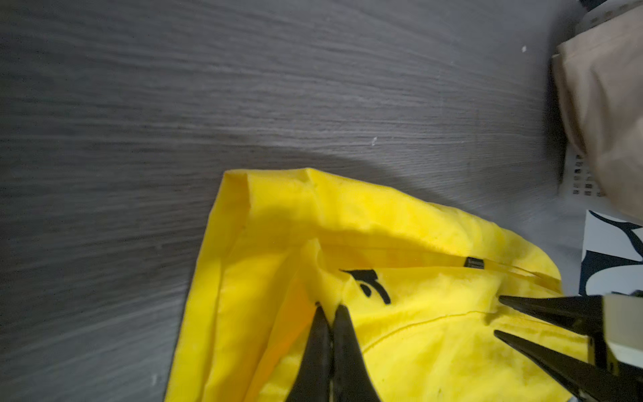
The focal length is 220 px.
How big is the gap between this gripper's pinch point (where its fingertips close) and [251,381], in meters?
0.057

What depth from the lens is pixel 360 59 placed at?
0.455 feet

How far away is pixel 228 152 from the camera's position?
10.5 cm

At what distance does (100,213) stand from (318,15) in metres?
0.131

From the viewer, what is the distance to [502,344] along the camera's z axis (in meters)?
0.237

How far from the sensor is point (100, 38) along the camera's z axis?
0.080m

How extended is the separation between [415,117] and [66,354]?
0.213 meters

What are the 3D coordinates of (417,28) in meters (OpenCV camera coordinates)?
(0.064, -0.111, 0.163)

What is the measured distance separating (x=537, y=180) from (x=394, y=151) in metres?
0.304

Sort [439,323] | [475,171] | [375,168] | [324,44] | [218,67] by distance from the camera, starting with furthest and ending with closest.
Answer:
1. [475,171]
2. [439,323]
3. [375,168]
4. [324,44]
5. [218,67]

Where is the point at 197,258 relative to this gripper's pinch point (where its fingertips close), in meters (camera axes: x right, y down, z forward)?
(-0.059, -0.023, 0.009)

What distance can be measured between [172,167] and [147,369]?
8.2 cm

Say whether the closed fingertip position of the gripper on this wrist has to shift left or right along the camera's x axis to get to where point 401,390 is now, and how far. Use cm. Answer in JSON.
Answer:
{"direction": "right", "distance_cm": 5.5}

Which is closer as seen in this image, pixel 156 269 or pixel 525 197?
pixel 156 269

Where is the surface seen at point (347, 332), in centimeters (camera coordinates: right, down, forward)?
(0.6, 4.4, 7.6)

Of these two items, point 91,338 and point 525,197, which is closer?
point 91,338

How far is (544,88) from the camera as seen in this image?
307 millimetres

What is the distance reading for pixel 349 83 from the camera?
0.446 ft

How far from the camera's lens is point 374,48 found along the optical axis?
14.4 centimetres

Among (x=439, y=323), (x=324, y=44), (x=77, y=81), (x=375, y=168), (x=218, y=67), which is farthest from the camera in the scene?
(x=439, y=323)

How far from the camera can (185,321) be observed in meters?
0.102

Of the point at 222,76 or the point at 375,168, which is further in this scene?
the point at 375,168

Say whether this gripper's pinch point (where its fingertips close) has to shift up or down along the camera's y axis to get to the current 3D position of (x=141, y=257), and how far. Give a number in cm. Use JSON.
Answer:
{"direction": "up", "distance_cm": 2.6}

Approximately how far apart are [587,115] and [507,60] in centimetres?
15.6

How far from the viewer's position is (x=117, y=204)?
86 millimetres

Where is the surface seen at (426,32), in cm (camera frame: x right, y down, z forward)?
(7.3, -11.2, 16.8)

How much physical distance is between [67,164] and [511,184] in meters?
0.372
